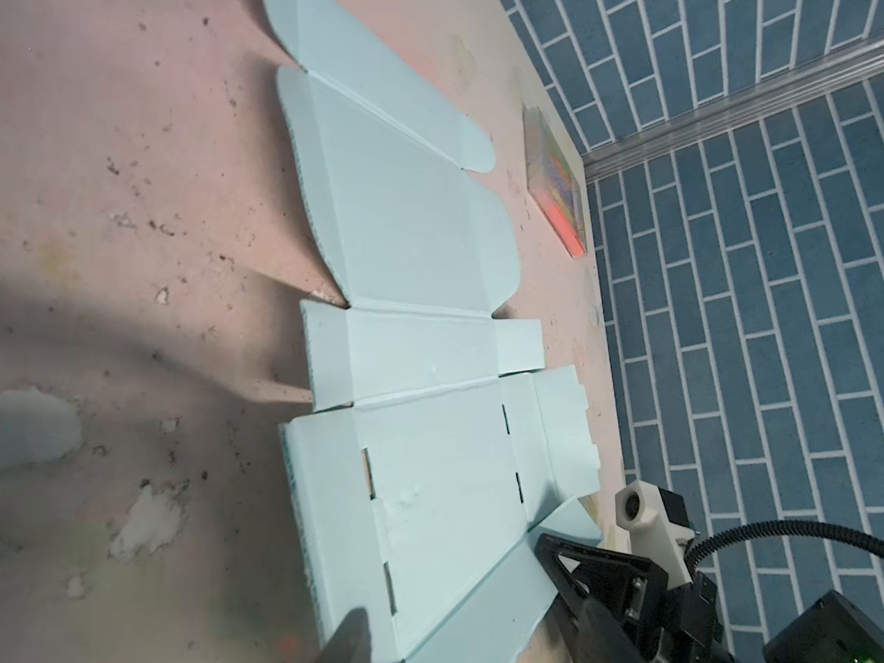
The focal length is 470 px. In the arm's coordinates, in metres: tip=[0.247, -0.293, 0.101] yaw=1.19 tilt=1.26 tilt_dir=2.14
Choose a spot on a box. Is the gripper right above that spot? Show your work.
Box: pixel (436, 477)
Spot straight below the gripper: (194, 616)
Gap right in the picture ~ 0.108 m
Gap up in the picture ~ 0.052 m
Picture right, in the arm's axes = (cos(yaw), sin(yaw)) = (cos(1.19), sin(1.19)) = (0.372, 0.928)
Picture up, in the arm's axes = (-sin(yaw), cos(yaw)) = (-0.928, 0.372)
Move = gap right * picture right + gap up * picture up = 0.108 * (0.372, 0.928) + 0.052 * (-0.928, 0.372) = (-0.008, 0.120) m
New position = tip + move = (0.247, -0.293) + (-0.008, 0.120) = (0.239, -0.173) m
Distance to move = sqrt((-0.008)**2 + 0.120**2) = 0.120 m
Lined up (within 0.02 m)? 0.120 >= 0.02, so no
